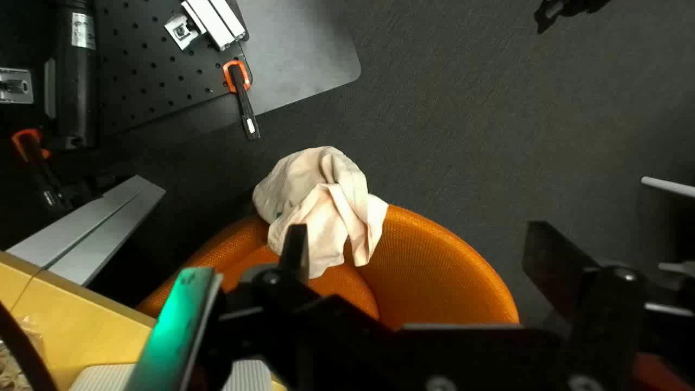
From where this photo was taken, how far away is the point at [88, 260]? Answer: Around 0.67 metres
Is the point at [23, 249] nearer the camera than the point at [484, 162] is? Answer: Yes
Estimate the true distance between the point at [485, 243] and the point at [88, 260]. Answer: Around 1.35 metres
Please give distance of the point at [23, 249] from the point at [56, 120]. Answer: Around 0.20 metres
does the camera sit more than 3 metres from the point at [539, 81] Answer: No
Distance from camera: which is greater, the point at [485, 243] or the point at [141, 45]? Answer: The point at [485, 243]
Estimate how far from the lens the point at [56, 120] is. Answer: Around 0.56 metres
how far between the point at [539, 81] and the point at [484, 162] Answer: Around 0.36 metres
